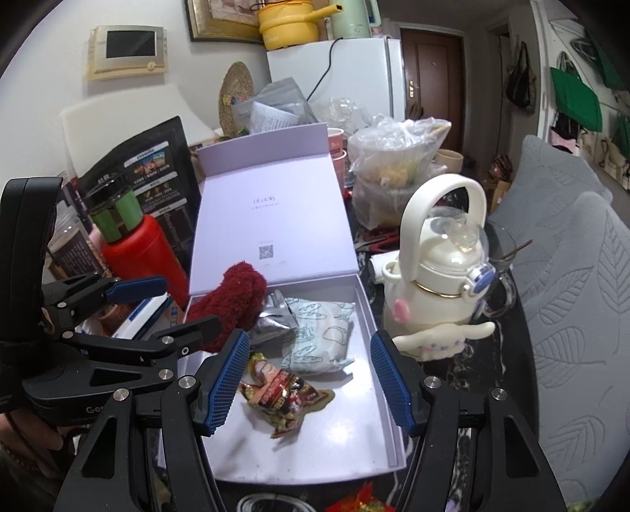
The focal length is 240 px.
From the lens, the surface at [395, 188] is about 38.0 cm away.
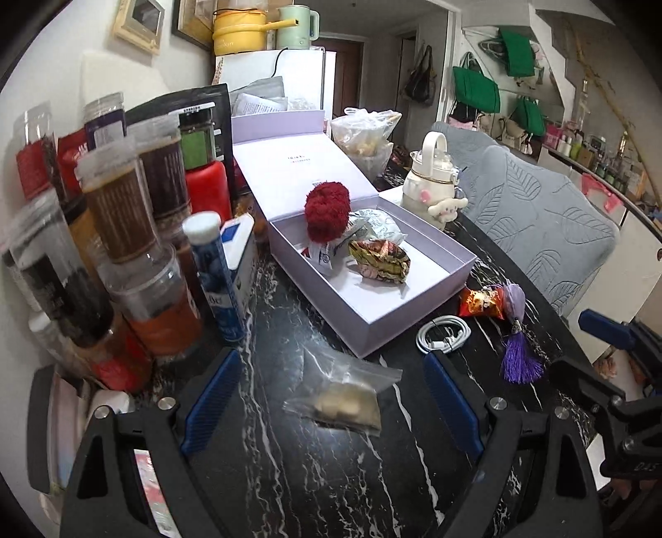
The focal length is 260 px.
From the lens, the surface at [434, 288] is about 28.2 cm away.
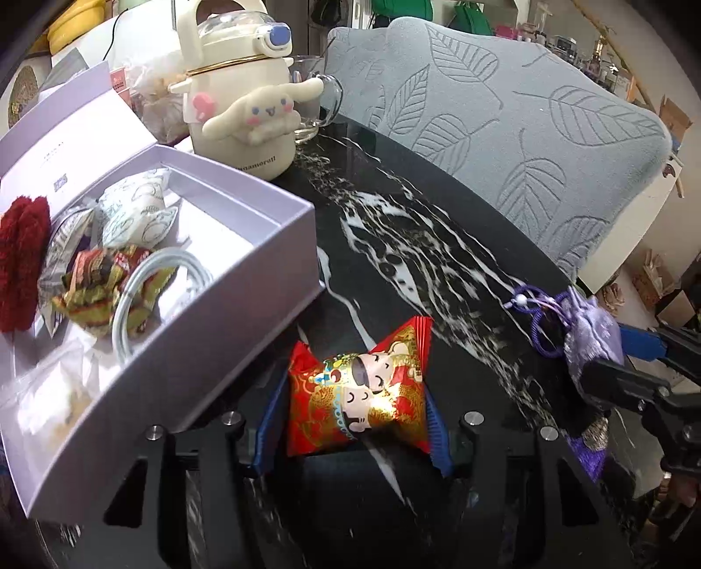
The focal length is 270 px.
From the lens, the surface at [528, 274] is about 17.5 cm away.
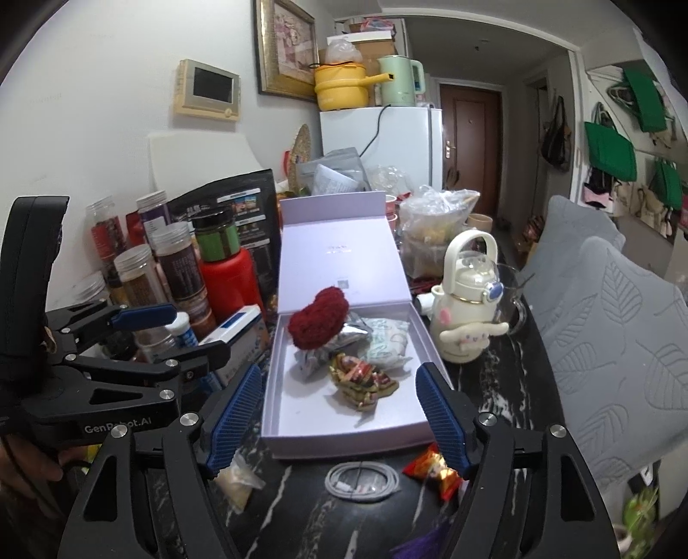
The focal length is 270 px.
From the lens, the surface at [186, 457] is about 5.7 cm away.
